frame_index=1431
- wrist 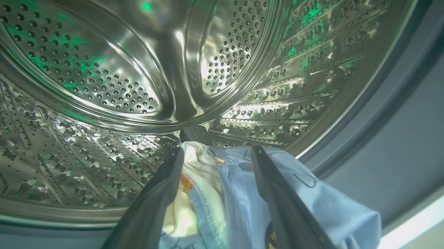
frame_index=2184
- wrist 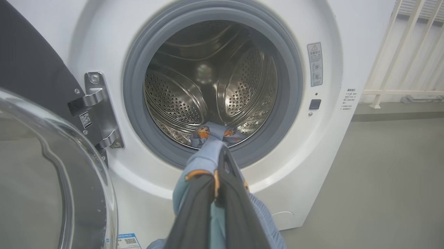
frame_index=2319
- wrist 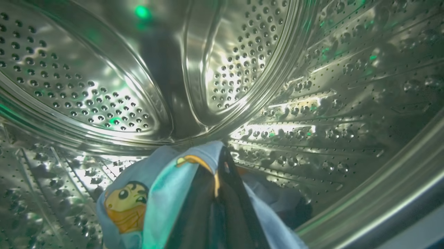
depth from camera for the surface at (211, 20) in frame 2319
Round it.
25 centimeters
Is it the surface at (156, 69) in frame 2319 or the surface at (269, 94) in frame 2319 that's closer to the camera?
The surface at (156, 69) in frame 2319
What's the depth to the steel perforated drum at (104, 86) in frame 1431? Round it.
35 centimeters
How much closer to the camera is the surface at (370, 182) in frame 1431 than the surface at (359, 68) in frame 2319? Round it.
9 centimeters
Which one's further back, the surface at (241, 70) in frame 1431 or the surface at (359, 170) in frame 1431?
The surface at (241, 70) in frame 1431
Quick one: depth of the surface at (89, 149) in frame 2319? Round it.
30 centimeters
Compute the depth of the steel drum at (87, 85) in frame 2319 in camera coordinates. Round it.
27 centimeters
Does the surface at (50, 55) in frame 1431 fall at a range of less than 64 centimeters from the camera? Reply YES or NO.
YES
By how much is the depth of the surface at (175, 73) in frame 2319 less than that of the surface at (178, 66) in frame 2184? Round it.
33 centimeters
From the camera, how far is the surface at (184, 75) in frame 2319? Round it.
29 centimeters
